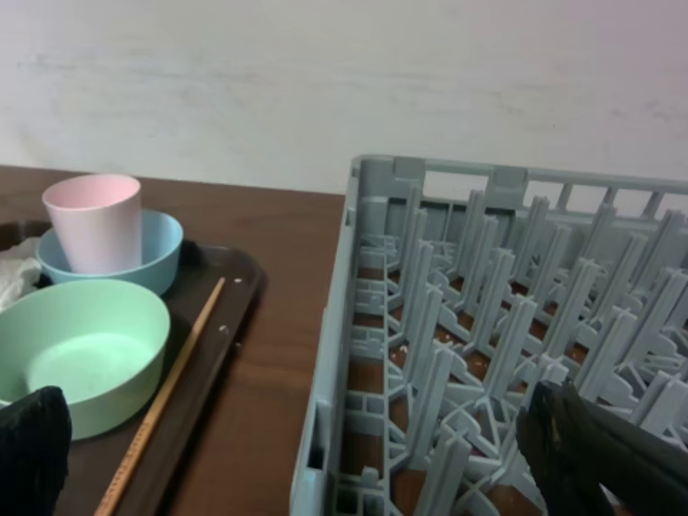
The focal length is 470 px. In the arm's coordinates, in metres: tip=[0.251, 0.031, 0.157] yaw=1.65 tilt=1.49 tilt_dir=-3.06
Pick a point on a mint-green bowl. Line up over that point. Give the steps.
Mint-green bowl: pixel (78, 338)
Spot straight below the gripper: below the picture
Gap right in the picture ≈ -0.154 m
Gap up in the picture ≈ 0.200 m
Picture right, in the arm's axes = (cos(yaw), sin(yaw)) = (cos(1.65), sin(1.65)) = (-0.079, 0.997)
Picture up, in the arm's axes = (-sin(yaw), cos(yaw)) = (-0.997, -0.079)
Move = gap right · picture right + gap up · picture up = -0.154 · (-0.079, 0.997) + 0.200 · (-0.997, -0.079) = (-0.187, -0.169) m
Target = tip + move = (0.251, 0.031) + (-0.187, -0.169) = (0.064, -0.138) m
Length of the move = √((-0.187)² + (-0.169)²) = 0.252 m
Already lined up (within 0.02 m)? 0.252 ≥ 0.02, so no
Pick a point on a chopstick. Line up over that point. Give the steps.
Chopstick: pixel (141, 439)
Spot straight below the gripper: below the picture
Gap right in the picture ≈ -0.086 m
Gap up in the picture ≈ 0.120 m
Picture right, in the arm's axes = (cos(yaw), sin(yaw)) = (cos(1.65), sin(1.65)) = (-0.079, 0.997)
Picture up, in the arm's axes = (-sin(yaw), cos(yaw)) = (-0.997, -0.079)
Move = gap right · picture right + gap up · picture up = -0.086 · (-0.079, 0.997) + 0.120 · (-0.997, -0.079) = (-0.113, -0.095) m
Target = tip + move = (0.251, 0.031) + (-0.113, -0.095) = (0.138, -0.064) m
Length of the move = √((-0.113)² + (-0.095)²) = 0.148 m
Already lined up (within 0.02 m)? 0.148 ≥ 0.02, so no
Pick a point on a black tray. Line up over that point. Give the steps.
Black tray: pixel (211, 263)
Spot straight below the gripper: below the picture
Gap right in the picture ≈ -0.076 m
Gap up in the picture ≈ 0.323 m
Picture right, in the arm's axes = (cos(yaw), sin(yaw)) = (cos(1.65), sin(1.65)) = (-0.079, 0.997)
Picture up, in the arm's axes = (-sin(yaw), cos(yaw)) = (-0.997, -0.079)
Move = gap right · picture right + gap up · picture up = -0.076 · (-0.079, 0.997) + 0.323 · (-0.997, -0.079) = (-0.316, -0.101) m
Target = tip + move = (0.251, 0.031) + (-0.316, -0.101) = (-0.065, -0.070) m
Length of the move = √((-0.316)² + (-0.101)²) = 0.332 m
Already lined up (within 0.02 m)? 0.332 ≥ 0.02, so no
